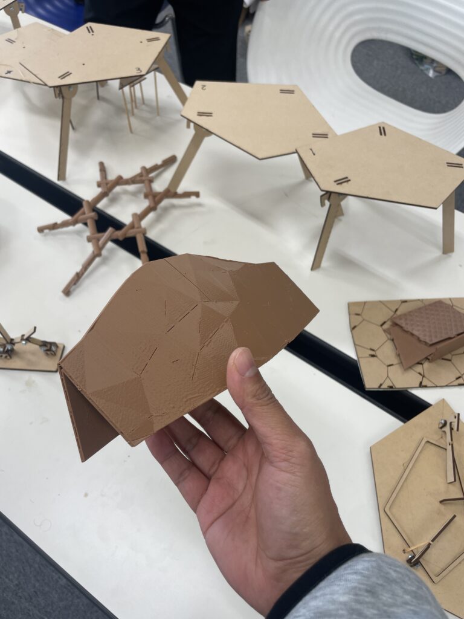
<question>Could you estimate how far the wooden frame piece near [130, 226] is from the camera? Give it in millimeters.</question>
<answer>About 819 millimeters.</answer>
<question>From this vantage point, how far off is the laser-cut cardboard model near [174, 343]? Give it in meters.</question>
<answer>Maybe 0.549 meters.</answer>
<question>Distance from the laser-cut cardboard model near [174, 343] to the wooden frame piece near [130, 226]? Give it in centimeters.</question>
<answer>~30.2 centimeters</answer>
